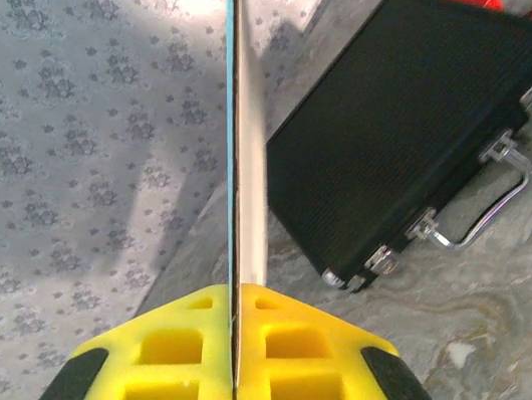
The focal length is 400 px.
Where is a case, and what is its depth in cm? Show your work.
Pixel: (428, 95)
Edges: (314, 264), (516, 17)
Apparent size = sqrt((516 - 314)^2 + (264 - 17)^2) = 319 px
Physical size: about 28.9 cm
Depth = focal length * physical size / apparent size = 400 * 28.9 / 319 = 36.2 cm
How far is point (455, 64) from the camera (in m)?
0.366
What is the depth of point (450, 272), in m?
0.361
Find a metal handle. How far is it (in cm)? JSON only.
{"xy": [501, 151], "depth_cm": 34.6}
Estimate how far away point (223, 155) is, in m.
0.670
